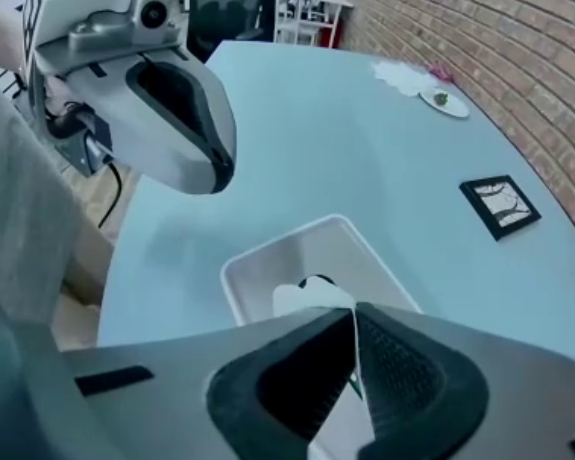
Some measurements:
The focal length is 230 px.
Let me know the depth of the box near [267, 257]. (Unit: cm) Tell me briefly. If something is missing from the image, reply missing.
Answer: The scene depth at the box near [267, 257] is 20.0 cm.
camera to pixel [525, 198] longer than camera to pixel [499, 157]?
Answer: No.
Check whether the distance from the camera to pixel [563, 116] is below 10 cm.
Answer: No.
